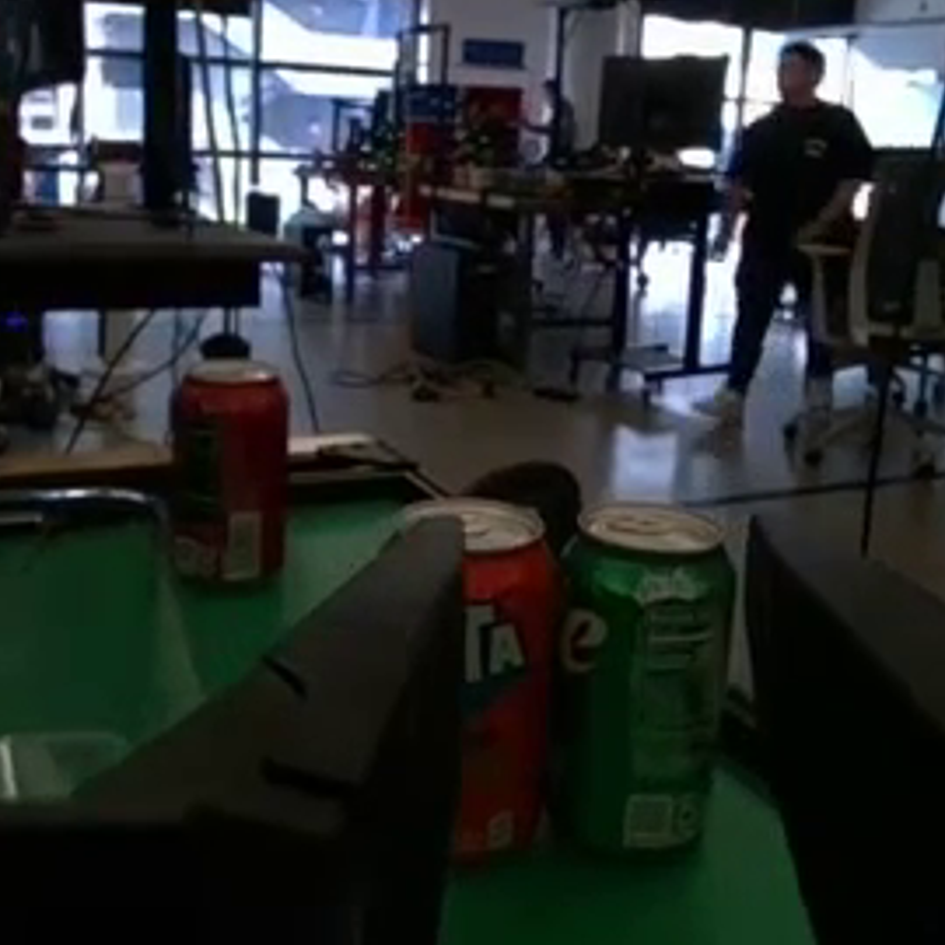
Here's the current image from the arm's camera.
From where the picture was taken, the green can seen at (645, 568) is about 399 mm away.
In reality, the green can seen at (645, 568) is 58 mm wide.
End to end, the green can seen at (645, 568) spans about 123 mm.
